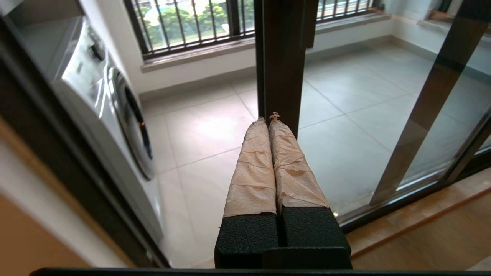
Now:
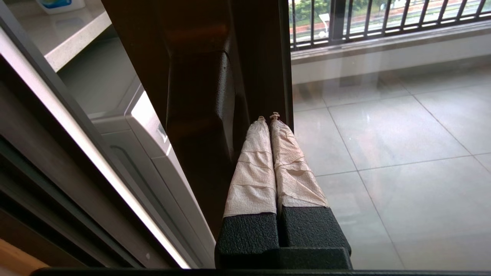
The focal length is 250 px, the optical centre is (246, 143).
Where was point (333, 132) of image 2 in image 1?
[245, 112]
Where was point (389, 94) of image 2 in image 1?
hidden
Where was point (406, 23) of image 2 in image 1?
hidden
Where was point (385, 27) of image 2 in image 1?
hidden
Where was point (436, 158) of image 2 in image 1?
[322, 120]
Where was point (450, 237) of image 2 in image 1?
[337, 171]
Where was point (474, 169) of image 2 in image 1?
[347, 123]
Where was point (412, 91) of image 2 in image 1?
hidden
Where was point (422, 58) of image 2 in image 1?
hidden
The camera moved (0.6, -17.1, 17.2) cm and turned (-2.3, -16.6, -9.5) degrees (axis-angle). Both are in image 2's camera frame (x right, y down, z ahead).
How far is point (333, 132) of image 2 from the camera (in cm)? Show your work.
In image 1: (245, 112)
Lens distortion: small
Corrected for the turn = (245, 112) rotated by (2.3, 16.6, 9.5) degrees = (326, 107)
Shift in y = 107 - 132 = -25 px
Pixels from centre = 107 - 143 = -36 px
Depth = (focal length · move down - pixels from centre · move ahead) / shift = (250 · (-17.1) - (-36) · 17.2) / (-25) = (-4275 - (-619.2)) / (-25) = -3655.8 / (-25) = 146.2 cm
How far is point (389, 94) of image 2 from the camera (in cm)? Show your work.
In image 1: hidden, so can't triangulate
Estimated depth ≈ 161.8 cm
